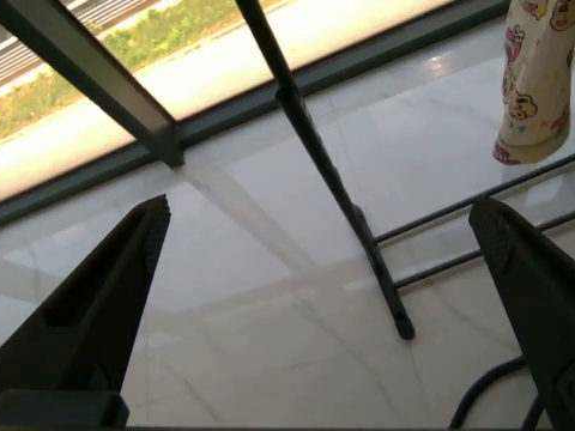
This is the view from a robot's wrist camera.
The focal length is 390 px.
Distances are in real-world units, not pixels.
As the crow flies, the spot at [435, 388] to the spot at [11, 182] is 124.2 centimetres.
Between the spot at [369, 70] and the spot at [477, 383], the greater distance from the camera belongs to the spot at [369, 70].
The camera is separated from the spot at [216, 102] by 101.9 centimetres.
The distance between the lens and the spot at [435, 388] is 76.3 centimetres.
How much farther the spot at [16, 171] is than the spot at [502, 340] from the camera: 35.7 centimetres.
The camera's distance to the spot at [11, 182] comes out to 113.5 centimetres.
